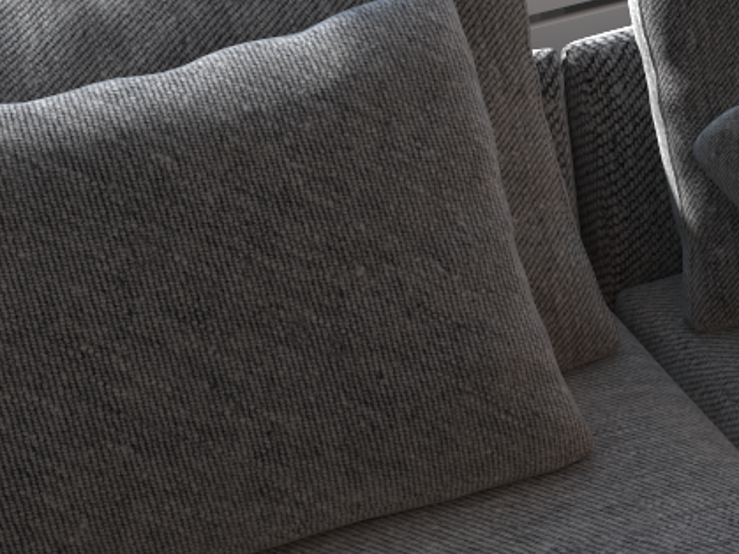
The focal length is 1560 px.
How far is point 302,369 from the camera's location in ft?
4.16

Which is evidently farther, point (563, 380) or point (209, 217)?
point (563, 380)

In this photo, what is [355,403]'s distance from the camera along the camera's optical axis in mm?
1277

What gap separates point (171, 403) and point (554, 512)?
1.09 ft

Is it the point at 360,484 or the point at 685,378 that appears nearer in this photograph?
the point at 360,484

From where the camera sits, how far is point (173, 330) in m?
1.25

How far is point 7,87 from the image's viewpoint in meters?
1.35

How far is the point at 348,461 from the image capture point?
128 centimetres

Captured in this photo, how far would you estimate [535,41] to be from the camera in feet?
5.97

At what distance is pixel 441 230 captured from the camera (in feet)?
4.29

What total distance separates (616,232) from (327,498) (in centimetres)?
52

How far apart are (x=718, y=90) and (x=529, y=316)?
332mm

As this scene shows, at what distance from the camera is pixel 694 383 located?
1528 millimetres

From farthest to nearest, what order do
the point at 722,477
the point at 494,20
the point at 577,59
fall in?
1. the point at 577,59
2. the point at 494,20
3. the point at 722,477

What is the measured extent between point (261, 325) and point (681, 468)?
389mm

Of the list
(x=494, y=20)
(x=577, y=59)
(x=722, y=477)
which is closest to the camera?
(x=722, y=477)

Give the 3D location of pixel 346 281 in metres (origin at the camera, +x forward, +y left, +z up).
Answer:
(1.28, 0.02, 0.00)

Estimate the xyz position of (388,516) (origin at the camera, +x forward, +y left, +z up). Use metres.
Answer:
(1.34, -0.02, -0.20)

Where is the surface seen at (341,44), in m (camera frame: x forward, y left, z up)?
(1.32, 0.02, 0.20)

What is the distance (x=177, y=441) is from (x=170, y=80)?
0.98ft

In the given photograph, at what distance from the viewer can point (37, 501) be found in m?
1.23

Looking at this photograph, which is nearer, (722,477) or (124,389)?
(124,389)

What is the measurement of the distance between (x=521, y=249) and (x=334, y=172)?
0.25 meters
